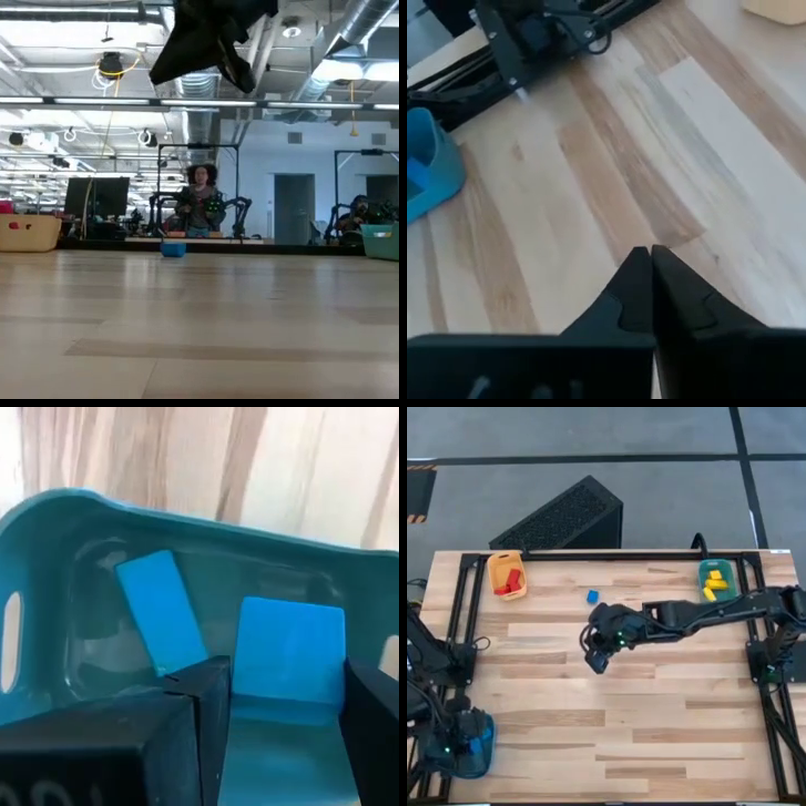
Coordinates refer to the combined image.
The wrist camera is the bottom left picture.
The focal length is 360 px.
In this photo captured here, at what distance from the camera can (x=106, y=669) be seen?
0.562ft

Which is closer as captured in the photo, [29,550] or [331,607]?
[331,607]

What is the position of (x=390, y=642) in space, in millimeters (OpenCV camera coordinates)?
(82, 16, 145)

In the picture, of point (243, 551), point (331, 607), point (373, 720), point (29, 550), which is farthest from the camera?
point (243, 551)

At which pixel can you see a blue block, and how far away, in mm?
[291,646], 92 mm

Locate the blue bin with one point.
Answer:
[23,551]

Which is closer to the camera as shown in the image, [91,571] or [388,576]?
[388,576]

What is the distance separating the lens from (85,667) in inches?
6.71

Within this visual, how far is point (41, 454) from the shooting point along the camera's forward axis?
15.4cm

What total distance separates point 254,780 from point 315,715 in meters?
0.073

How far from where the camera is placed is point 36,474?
0.155 m

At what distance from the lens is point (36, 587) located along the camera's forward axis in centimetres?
14.5

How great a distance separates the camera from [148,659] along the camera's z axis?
17.0 centimetres

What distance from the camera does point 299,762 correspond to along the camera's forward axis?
0.154m

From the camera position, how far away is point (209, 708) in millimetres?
75

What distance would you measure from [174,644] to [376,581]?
93 millimetres

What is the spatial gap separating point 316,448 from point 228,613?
9.0cm

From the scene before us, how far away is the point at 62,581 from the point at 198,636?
0.062m

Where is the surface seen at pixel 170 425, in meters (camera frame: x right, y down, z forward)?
(-0.012, -0.078, 0.157)
